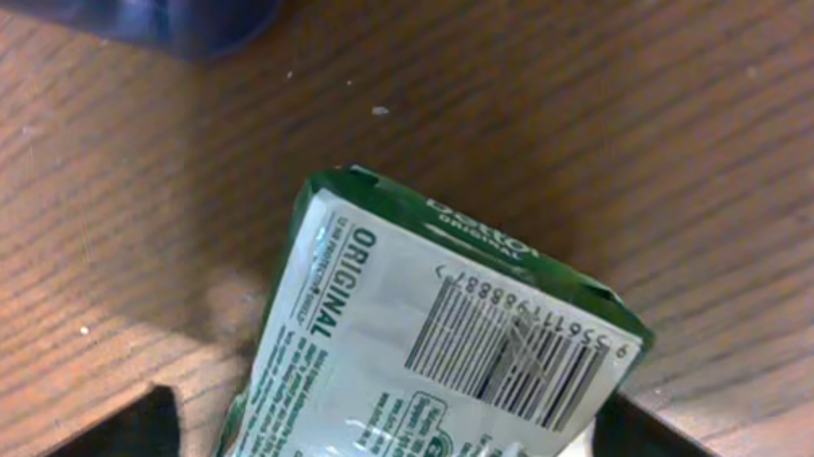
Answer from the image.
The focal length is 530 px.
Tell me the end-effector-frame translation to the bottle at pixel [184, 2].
Go 3.7 cm left, 7.1 cm up and 3.2 cm forward.

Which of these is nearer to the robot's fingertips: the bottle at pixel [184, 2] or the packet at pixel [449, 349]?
That's the packet.

